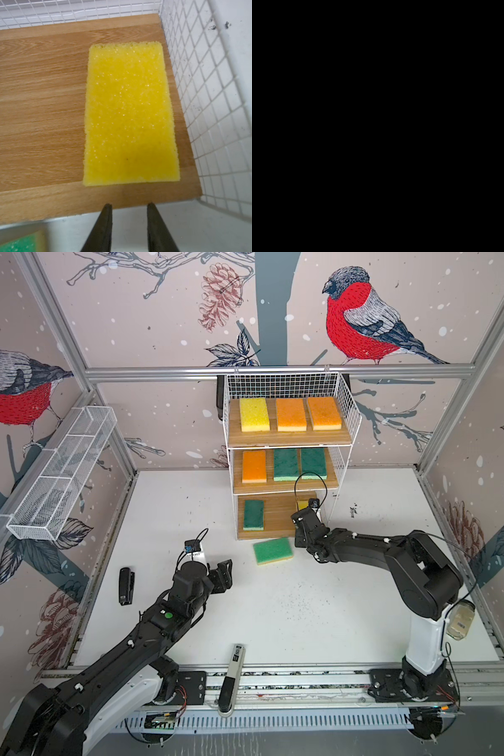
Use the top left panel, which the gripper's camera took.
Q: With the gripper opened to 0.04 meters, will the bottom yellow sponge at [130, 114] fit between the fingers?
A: no
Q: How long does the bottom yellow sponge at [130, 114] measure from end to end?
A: 11 centimeters
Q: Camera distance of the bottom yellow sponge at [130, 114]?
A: 12 centimeters
